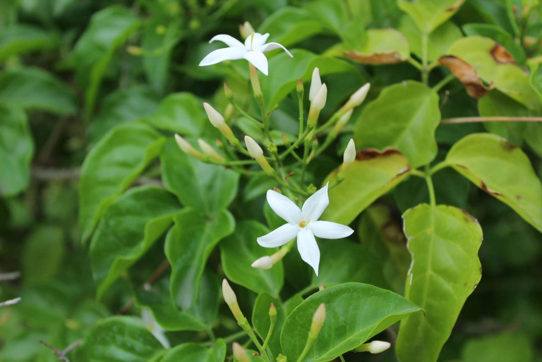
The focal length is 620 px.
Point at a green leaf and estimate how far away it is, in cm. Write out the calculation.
Position in the image: (114, 169)
Opposite edges: (79, 224), (145, 126)
Apparent size = √((145 − 79)² + (224 − 126)²) = 118 px
True size ≈ 5.8 cm
Depth = focal length × true size / apparent size = 620 × 5.8 / 118 = 30.5 cm
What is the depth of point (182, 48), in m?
0.368
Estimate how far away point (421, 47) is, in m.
0.287
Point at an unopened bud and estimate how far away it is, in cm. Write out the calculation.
Position in the image: (317, 321)
Opposite edges: (312, 338), (323, 303)
Apparent size = √((323 − 312)² + (338 − 303)²) = 37 px
True size ≈ 1.2 cm
Depth = focal length × true size / apparent size = 620 × 1.2 / 37 = 20.1 cm
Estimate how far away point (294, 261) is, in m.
0.264
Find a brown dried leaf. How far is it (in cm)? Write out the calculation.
Position in the image: (466, 75)
Opposite edges: (444, 55), (486, 94)
Apparent size = √((486 − 444)² + (94 − 55)²) = 57 px
True size ≈ 2.4 cm
Depth = focal length × true size / apparent size = 620 × 2.4 / 57 = 26.1 cm
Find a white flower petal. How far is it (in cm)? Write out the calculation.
Position in the image: (308, 248)
Opposite edges: (302, 228), (317, 275)
Apparent size = √((317 − 302)² + (275 − 228)²) = 49 px
True size ≈ 1.7 cm
Depth = focal length × true size / apparent size = 620 × 1.7 / 49 = 21.5 cm
